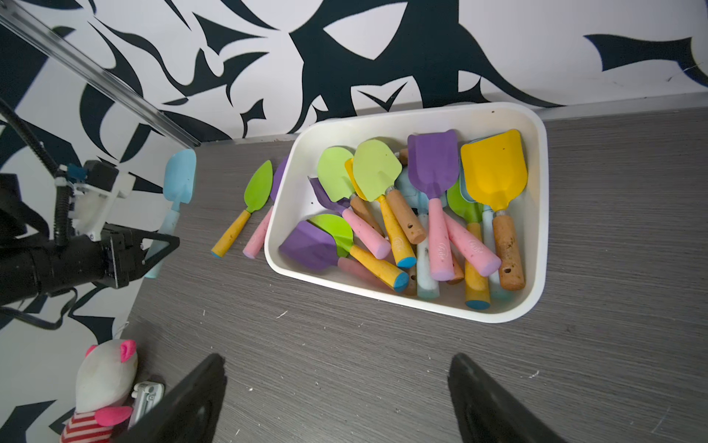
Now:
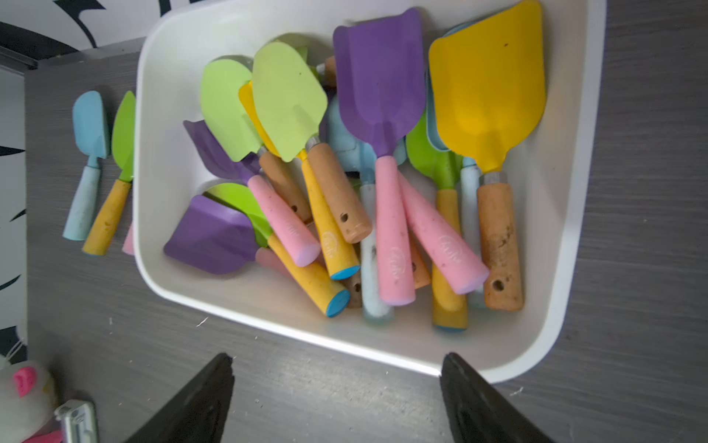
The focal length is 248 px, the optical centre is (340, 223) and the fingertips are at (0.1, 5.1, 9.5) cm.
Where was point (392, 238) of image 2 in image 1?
[439, 238]
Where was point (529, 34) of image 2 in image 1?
[515, 145]
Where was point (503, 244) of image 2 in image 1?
[509, 247]
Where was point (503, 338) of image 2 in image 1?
[513, 303]
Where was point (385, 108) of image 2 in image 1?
[434, 175]
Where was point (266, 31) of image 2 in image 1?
[366, 135]
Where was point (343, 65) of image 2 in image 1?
[411, 153]
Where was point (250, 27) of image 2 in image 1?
[357, 132]
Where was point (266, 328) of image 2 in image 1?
[353, 292]
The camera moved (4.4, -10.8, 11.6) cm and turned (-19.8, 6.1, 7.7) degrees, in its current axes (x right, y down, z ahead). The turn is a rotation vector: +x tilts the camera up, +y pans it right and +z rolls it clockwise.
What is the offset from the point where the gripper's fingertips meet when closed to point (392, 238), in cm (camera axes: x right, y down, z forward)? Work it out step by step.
In image 1: (439, 238)
Lens distortion: small
Without the rotation = (439, 238) rotated by (19.8, -6.1, -7.7) degrees = (409, 139)
Shift in y = 139 - 238 = -99 px
Pixels from centre = 139 - 223 = -84 px
Depth = (focal length * move down - pixels from centre * move ahead) / shift = (248 * (-10.8) - (-84) * 11.6) / (-99) = (-2678.4 - (-974.4)) / (-99) = -1704 / (-99) = 17.2 cm
Right of the camera = (x - centre x) * depth / focal length = (392 - 340) * 17.2 / 248 = 3.6 cm
Down from the camera = (y - centre y) * depth / focal length = (238 - 223) * 17.2 / 248 = 1.0 cm
Offset = (right, down, depth) - fingertips = (3.6, 1.0, 17.2) - (0.1, 5.1, 9.5) = (3.5, -4.1, 7.7) cm
Would closing now pinch that exact spot? no
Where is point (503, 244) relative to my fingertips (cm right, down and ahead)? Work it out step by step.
In image 1: (509, 247)
Lens distortion: small
Without the rotation = (509, 247) rotated by (19.8, -6.1, -7.7) degrees = (475, 140)
Shift in y = 140 - 244 = -104 px
Pixels from centre = 140 - 223 = -83 px
Depth = (focal length * move down - pixels from centre * move ahead) / shift = (248 * (-10.8) - (-83) * 11.6) / (-104) = (-2678.4 - (-962.8)) / (-104) = -1715.6 / (-104) = 16.5 cm
Right of the camera = (x - centre x) * depth / focal length = (503 - 340) * 16.5 / 248 = 10.8 cm
Down from the camera = (y - centre y) * depth / focal length = (244 - 223) * 16.5 / 248 = 1.4 cm
Offset = (right, down, depth) - fingertips = (10.8, 1.4, 16.5) - (0.1, 5.1, 9.5) = (10.7, -3.7, 7.0) cm
Would closing now pinch that exact spot? no
